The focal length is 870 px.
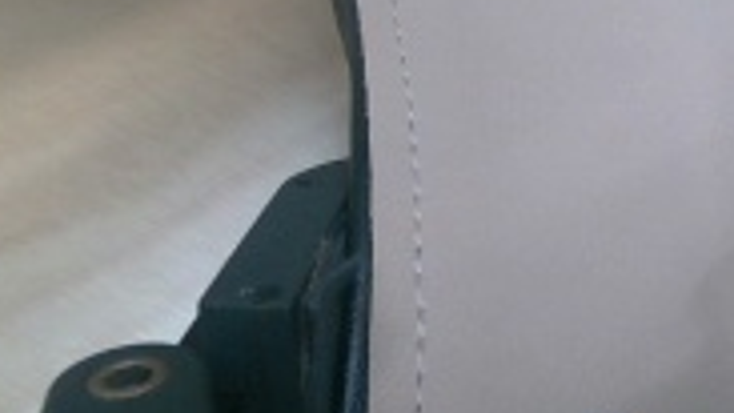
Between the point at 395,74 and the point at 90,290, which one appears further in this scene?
the point at 90,290

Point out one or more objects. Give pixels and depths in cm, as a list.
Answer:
- insole (587, 162): 8.8 cm

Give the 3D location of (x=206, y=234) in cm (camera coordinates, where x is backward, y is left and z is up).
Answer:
(-15.5, 2.6, -0.5)

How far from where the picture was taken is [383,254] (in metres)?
0.09

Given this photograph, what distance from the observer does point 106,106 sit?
0.532ft

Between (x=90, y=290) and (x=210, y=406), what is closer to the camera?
(x=210, y=406)

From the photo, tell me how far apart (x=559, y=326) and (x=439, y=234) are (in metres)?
0.01

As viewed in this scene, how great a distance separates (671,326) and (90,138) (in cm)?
11.2

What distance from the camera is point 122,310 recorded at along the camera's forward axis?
15.1 cm

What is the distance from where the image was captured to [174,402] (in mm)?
72

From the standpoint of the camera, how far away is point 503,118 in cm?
9.2

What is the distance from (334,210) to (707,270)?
0.04 m

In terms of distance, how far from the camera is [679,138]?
0.287 feet

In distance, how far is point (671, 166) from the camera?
0.09 m

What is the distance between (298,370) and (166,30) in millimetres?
105

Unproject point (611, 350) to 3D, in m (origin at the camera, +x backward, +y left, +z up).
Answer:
(-0.080, -0.023, -0.014)

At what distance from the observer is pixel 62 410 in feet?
0.24

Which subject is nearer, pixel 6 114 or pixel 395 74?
pixel 395 74
